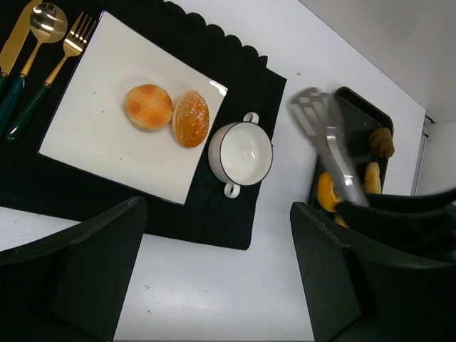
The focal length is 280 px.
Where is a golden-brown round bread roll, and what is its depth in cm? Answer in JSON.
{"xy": [147, 105], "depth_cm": 38.7}
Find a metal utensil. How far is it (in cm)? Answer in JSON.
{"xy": [78, 35], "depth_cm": 37.3}
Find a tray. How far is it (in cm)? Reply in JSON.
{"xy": [363, 117], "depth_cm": 70.2}
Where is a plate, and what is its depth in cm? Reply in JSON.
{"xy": [90, 135], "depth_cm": 38.3}
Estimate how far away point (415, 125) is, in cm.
83.5
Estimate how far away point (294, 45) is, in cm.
58.2
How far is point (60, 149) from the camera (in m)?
0.36
